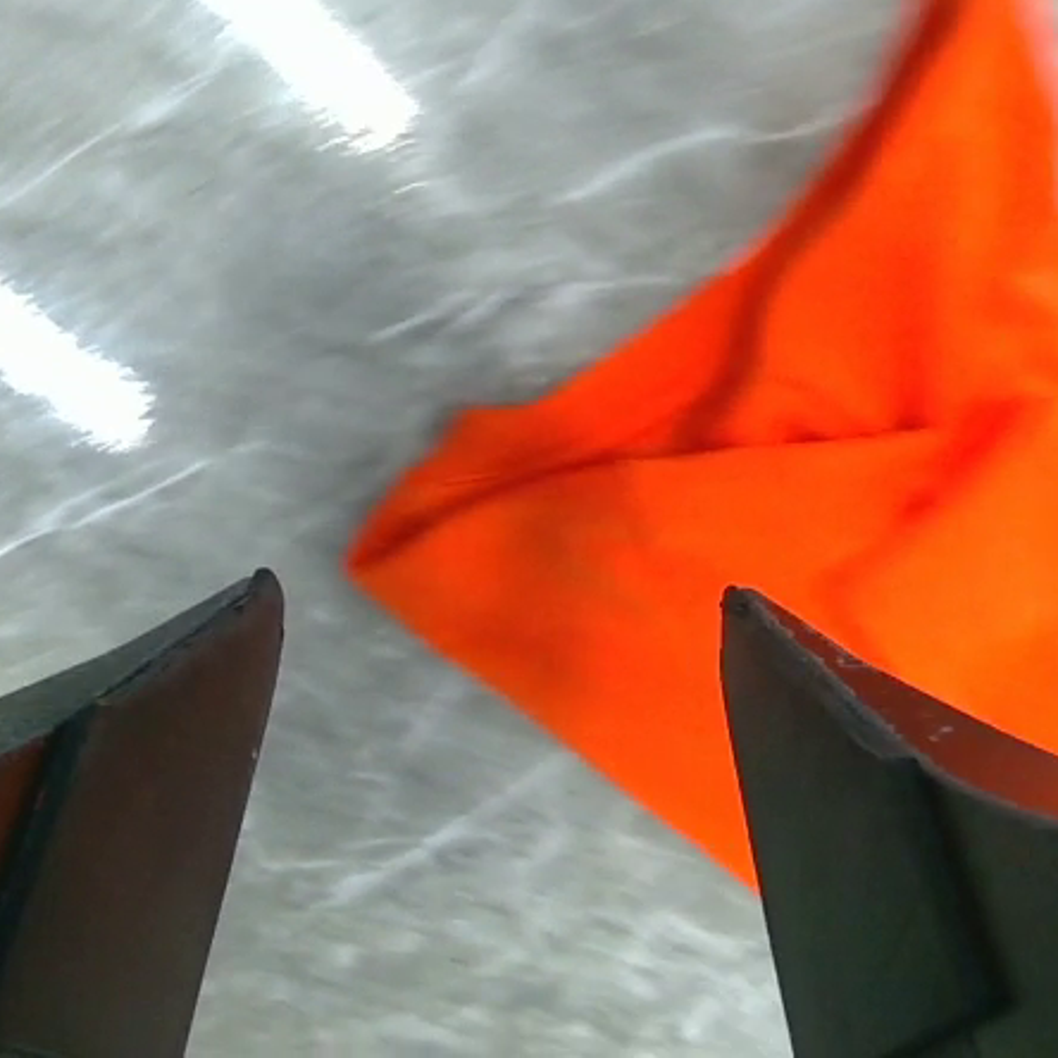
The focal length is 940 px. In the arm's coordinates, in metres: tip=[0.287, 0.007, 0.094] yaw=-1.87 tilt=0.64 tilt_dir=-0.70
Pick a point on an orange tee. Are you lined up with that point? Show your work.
Orange tee: pixel (911, 427)
Spot straight below the gripper: (413, 461)
Offset right in the picture ≈ 0.132 m
Offset up in the picture ≈ 0.005 m
Picture right, in the arm's axes = (cos(yaw), sin(yaw)) = (cos(-1.87), sin(-1.87)) = (-0.295, -0.956)
Picture up, in the arm's axes = (-sin(yaw), cos(yaw)) = (0.956, -0.295)
Move = offset right * picture right + offset up * picture up = 0.132 * (-0.295, -0.956) + 0.005 * (0.956, -0.295) = (-0.034, -0.128) m
Target = tip + move = (0.287, 0.007) + (-0.034, -0.128) = (0.253, -0.121) m
Length of the move = sqrt((-0.034)^2 + (-0.128)^2) = 0.132 m
Lined up (within 0.02 m)? 0.132 >= 0.02, so no
